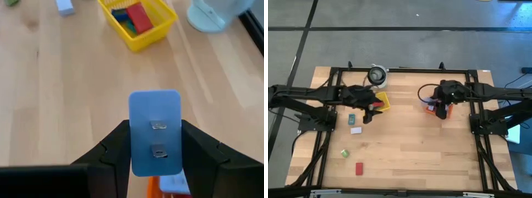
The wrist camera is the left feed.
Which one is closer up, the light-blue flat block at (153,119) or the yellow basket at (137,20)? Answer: The light-blue flat block is nearer.
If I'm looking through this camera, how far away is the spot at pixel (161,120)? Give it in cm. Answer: Roughly 9.3 cm.
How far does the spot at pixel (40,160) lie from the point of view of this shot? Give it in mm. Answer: I'd say 301 mm.
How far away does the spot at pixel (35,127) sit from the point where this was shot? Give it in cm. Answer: Its depth is about 32.6 cm.
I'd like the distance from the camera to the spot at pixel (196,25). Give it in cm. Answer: The depth is 40.5 cm.
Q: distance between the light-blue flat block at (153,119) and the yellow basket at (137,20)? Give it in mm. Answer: About 333 mm apart.
